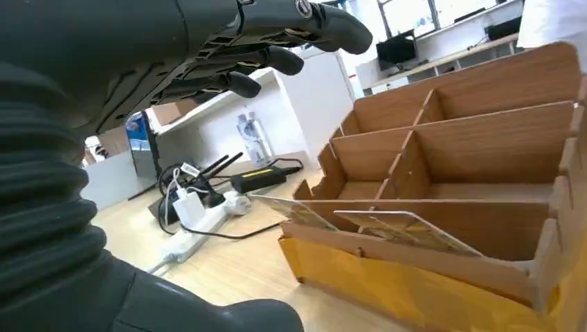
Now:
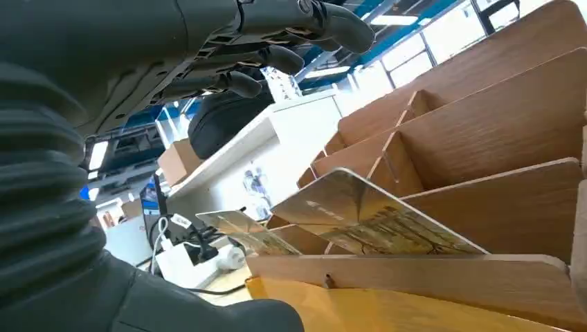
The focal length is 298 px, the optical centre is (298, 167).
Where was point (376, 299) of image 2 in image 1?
[398, 269]
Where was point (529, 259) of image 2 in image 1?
[508, 265]
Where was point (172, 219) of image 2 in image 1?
[182, 168]
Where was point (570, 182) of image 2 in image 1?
[541, 214]
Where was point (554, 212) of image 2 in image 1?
[526, 229]
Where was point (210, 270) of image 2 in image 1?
[219, 215]
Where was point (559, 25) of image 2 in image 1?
[561, 62]
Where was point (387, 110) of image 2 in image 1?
[402, 100]
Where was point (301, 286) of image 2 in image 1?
[333, 250]
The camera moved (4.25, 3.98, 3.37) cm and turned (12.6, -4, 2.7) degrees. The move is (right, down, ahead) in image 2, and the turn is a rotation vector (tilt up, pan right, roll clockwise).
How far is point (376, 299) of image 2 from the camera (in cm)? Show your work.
In image 1: (398, 269)
Lens distortion: small
Corrected for the turn = (398, 269) rotated by (-12.6, 4, -2.7) degrees = (441, 348)
Shift in x = 441 - 376 = 65 px
Pixels from centre = 441 - 298 = 143 px
Depth = (focal length * move right - pixels from centre * move ahead) / shift = (298 * 4.25 - 143 * 3.37) / 65 = (1266.5 - 481.91) / 65 = 784.59 / 65 = 12.1 cm
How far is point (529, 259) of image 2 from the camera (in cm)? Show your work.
In image 1: (508, 265)
Lens distortion: small
Corrected for the turn = (508, 265) rotated by (-12.6, 4, -2.7) degrees = (573, 341)
Shift in y = 341 - 259 = 82 px
Pixels from centre = 341 - 167 = 174 px
Depth = (focal length * move down - pixels from centre * move ahead) / shift = (298 * 3.98 - 174 * 3.37) / 82 = (1186.04 - 586.38) / 82 = 599.66 / 82 = 7.3 cm
